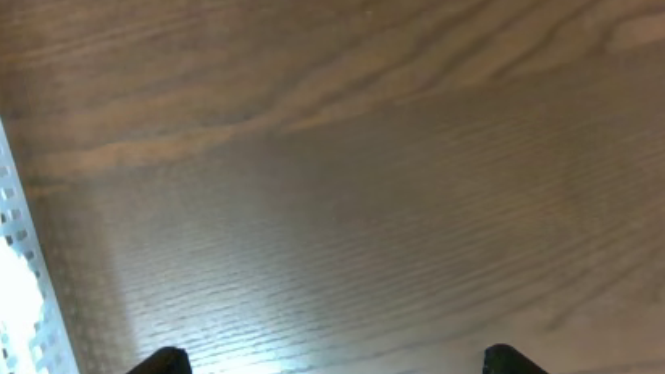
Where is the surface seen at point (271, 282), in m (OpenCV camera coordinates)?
(-0.041, 0.064, 0.351)

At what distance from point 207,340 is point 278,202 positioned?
10.6 cm

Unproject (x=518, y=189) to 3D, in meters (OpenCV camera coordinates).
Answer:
(0.126, 0.002, 0.355)

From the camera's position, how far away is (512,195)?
0.355 meters

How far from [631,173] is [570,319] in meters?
0.110

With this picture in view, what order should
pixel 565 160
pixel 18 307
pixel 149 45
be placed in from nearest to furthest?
pixel 18 307 → pixel 149 45 → pixel 565 160

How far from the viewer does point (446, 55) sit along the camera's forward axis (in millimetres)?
343

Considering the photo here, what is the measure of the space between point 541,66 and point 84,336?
0.353 meters

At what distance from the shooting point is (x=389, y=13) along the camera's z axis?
0.338 m

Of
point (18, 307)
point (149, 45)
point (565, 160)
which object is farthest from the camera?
point (565, 160)

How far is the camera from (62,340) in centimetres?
33.8

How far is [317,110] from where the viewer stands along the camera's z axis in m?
0.342

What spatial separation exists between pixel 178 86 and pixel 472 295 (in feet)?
0.790

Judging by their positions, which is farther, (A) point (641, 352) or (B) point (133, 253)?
(A) point (641, 352)

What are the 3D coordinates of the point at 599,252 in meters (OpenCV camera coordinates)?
(0.185, 0.045, 0.363)

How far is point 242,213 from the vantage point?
34.5cm

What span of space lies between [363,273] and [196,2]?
0.677ft

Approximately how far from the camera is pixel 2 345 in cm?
26.6

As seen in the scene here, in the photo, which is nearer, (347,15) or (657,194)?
(347,15)

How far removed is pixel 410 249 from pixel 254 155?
122mm

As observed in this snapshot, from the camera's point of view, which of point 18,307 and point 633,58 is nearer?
point 18,307

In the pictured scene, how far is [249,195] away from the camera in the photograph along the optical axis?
344 mm

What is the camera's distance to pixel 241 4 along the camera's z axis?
0.332 m
